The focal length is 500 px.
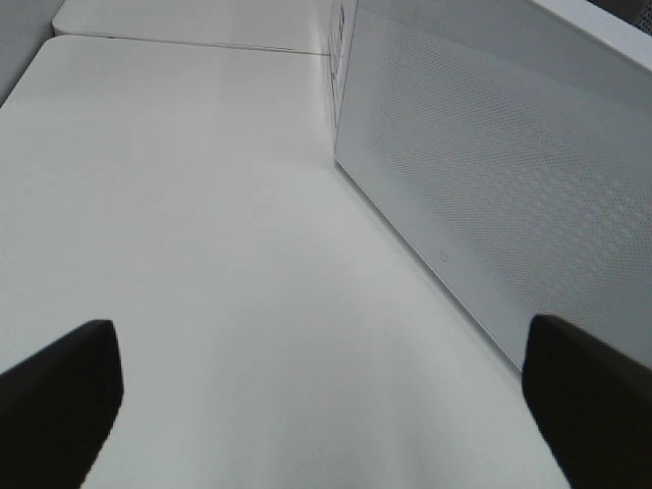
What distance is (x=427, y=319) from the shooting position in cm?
41.5

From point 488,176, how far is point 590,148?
0.264ft

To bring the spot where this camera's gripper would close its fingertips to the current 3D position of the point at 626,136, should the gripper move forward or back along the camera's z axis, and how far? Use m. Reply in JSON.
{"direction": "forward", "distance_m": 0.131}

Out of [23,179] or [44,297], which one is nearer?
[44,297]

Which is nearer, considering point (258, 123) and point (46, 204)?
point (46, 204)

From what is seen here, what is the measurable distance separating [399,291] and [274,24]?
0.482m

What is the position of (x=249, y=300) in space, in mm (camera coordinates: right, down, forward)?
(-61, 63, 410)

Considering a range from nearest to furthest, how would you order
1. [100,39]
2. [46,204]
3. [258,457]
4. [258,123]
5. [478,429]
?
[258,457] → [478,429] → [46,204] → [258,123] → [100,39]

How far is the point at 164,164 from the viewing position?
20.17 inches

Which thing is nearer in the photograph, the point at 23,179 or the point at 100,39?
the point at 23,179

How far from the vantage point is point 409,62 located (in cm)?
38.2

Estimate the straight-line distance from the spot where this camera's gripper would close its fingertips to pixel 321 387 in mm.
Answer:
259

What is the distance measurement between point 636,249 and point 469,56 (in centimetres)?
15.3

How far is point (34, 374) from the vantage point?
9.0 cm

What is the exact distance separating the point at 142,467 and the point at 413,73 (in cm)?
32.8

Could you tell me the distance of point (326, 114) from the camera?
600mm

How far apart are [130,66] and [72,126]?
0.131m

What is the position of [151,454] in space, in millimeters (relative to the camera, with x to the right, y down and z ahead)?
(-110, 148, 322)

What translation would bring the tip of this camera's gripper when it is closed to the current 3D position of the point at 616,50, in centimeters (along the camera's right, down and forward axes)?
(13.7, -11.2, 11.7)

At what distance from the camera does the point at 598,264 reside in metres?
0.289

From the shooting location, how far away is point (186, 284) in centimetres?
41.5

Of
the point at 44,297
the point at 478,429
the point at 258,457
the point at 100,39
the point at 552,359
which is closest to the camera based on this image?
the point at 552,359

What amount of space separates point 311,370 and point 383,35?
26.6 cm

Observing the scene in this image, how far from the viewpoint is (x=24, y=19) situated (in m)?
0.600

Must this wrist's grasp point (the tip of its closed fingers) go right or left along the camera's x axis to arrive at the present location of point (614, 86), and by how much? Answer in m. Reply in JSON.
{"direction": "right", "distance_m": 0.142}

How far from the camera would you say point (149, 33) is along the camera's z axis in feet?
2.251

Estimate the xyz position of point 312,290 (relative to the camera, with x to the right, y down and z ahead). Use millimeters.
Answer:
(-10, 58, 423)
